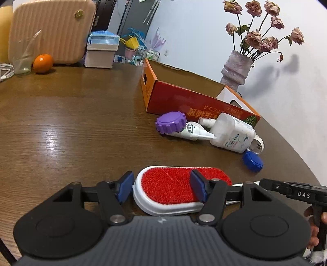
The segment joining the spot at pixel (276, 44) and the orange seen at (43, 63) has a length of 89.8 cm.
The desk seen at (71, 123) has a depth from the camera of 21.2 cm.
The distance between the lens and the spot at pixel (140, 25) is 237.2 cm.
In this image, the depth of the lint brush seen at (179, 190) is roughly 14.0 cm.
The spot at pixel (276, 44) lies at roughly 45.9 cm from the camera.
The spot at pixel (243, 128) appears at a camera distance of 26.9 cm.
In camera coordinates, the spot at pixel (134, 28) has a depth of 238.6 cm.
